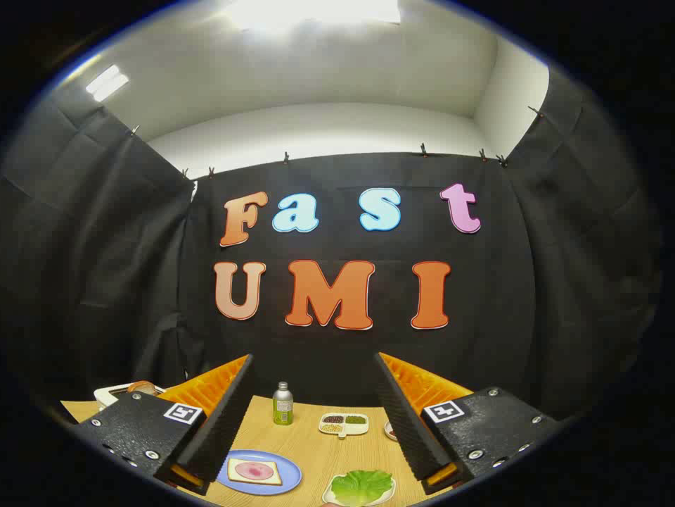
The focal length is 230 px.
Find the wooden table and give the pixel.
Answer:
(318,443)

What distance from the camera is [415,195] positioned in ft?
3.522

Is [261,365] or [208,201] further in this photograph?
[208,201]

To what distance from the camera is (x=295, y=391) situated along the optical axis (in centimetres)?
84.5

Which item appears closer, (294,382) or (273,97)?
(294,382)

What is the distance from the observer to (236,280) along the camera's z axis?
42.65 inches

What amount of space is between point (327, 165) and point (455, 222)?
0.776 meters

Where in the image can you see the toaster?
[124,391]

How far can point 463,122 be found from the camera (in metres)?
1.858

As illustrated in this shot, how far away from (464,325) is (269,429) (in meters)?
0.871

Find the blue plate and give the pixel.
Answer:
[290, 479]

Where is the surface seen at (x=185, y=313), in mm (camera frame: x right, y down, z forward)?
(-872, 390, 1081)

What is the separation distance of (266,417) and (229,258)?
0.910m

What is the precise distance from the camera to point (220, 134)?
75.42 inches

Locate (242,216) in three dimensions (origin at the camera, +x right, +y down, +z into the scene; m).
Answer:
(-0.531, -0.245, 1.216)

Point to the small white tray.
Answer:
(388,494)

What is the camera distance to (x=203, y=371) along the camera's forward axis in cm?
99.3

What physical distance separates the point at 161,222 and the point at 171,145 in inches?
73.56

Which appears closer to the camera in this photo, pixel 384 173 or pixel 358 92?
pixel 384 173

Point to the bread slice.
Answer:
[255, 470]

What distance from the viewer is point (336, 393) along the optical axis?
816 mm

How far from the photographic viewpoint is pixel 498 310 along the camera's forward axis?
0.818 metres
